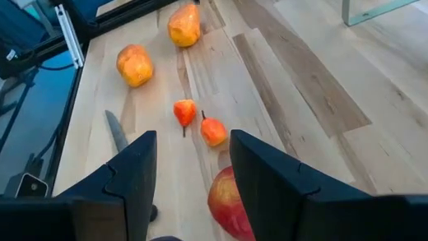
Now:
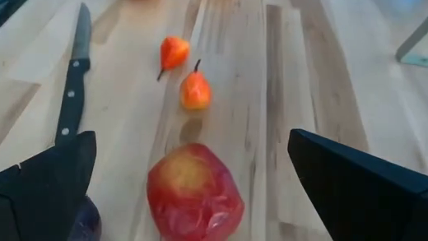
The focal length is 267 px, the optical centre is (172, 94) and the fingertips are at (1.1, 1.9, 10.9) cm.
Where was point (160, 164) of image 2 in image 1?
[211, 191]
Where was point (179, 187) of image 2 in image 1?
[228, 200]
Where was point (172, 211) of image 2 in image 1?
[232, 218]
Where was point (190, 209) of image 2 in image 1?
[241, 210]
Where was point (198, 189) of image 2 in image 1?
[238, 195]
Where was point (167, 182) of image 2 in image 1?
[219, 200]
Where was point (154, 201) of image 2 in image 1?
[218, 217]
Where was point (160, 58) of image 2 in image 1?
[178, 121]
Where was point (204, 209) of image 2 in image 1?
[244, 208]
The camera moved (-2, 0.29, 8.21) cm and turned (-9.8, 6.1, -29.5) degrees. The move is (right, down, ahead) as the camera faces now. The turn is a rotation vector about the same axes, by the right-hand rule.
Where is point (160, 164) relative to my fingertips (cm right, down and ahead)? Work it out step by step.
In image 1: (211, 191)
Lens distortion: small
Without the rotation = (211, 191) rotated by (9.8, -6.1, 29.5) degrees = (143, 143)
Parallax in y = 143 - 164 = -21 px
Pixels from centre = 143 - 94 = 49 px
Depth = (focal length × move down - pixels from centre × move ahead) / parallax = (267 × 0.29 - 49 × 8.21) / (-21) = (77.43 - 402.29) / (-21) = -324.86 / (-21) = 15.5 cm
Right of the camera = (x - centre x) × depth / focal length = (160 - 172) × 15.5 / 267 = -0.7 cm
Down from the camera = (y - centre y) × depth / focal length = (164 - 94) × 15.5 / 267 = 4.1 cm
Offset = (right, down, depth) - fingertips = (-0.7, 4.1, 15.5) - (1.1, 1.9, 10.9) = (-1.8, 2.2, 4.6) cm
Between the fingers? no
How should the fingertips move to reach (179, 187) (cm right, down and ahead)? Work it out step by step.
In image 1: (228, 200)
Lens distortion: small
Without the rotation = (228, 200) rotated by (9.8, -6.1, 29.5) degrees = (153, 157)
Parallax in y = 157 - 187 = -30 px
Pixels from centre = 157 - 94 = 63 px
Depth = (focal length × move down - pixels from centre × move ahead) / parallax = (267 × 0.29 - 63 × 8.21) / (-30) = (77.43 - 517.23) / (-30) = -439.8 / (-30) = 14.7 cm
Right of the camera = (x - centre x) × depth / focal length = (179 - 172) × 14.7 / 267 = 0.4 cm
Down from the camera = (y - centre y) × depth / focal length = (187 - 94) × 14.7 / 267 = 5.1 cm
Offset = (right, down, depth) - fingertips = (0.4, 5.1, 14.7) - (1.1, 1.9, 10.9) = (-0.7, 3.2, 3.8) cm
Between the fingers? no
